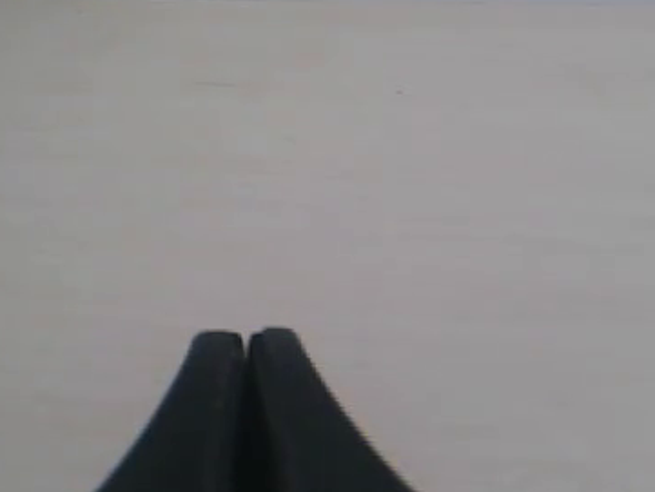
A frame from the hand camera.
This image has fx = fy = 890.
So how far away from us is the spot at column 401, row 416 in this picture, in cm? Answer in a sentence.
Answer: I'd estimate 35.9 centimeters.
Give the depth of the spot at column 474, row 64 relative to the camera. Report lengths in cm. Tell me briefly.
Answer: Somewhere near 60.2 centimeters.
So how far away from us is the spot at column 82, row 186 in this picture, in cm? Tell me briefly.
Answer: 46.0 centimeters, roughly.
